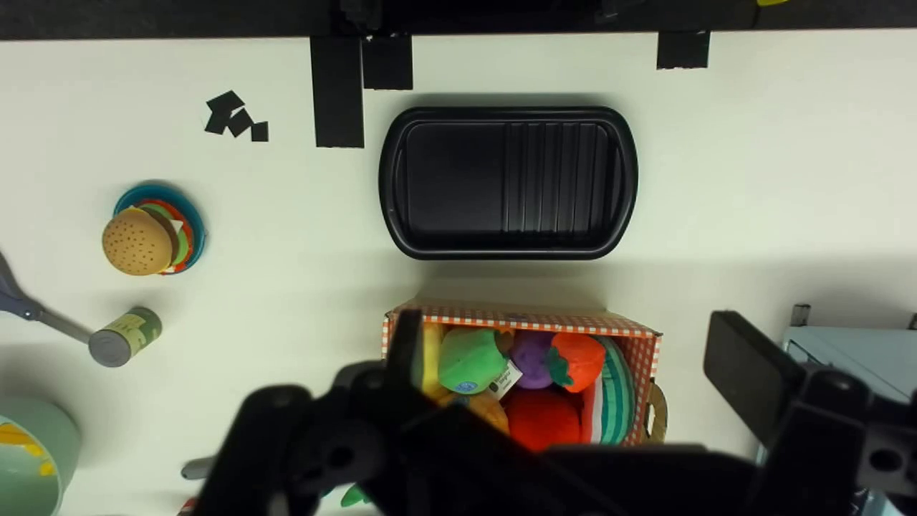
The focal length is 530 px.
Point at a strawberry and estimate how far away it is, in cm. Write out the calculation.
Pixel: (579, 360)
Edge pixels: (566, 389), (583, 334)
Apparent size = sqrt((583 - 566)^2 + (389 - 334)^2) = 58 px
Real size ≈ 5.3 cm
Distance from the camera = focal length * real size / apparent size = 530 * 5.3 / 58 = 48.4 cm
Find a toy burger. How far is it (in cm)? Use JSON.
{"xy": [140, 239], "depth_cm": 51.2}
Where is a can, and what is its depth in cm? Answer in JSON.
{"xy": [122, 337], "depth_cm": 54.8}
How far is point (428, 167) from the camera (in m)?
0.54
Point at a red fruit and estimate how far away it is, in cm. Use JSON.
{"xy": [541, 418], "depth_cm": 52.1}
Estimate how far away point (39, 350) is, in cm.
61.8
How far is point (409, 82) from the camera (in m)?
0.53
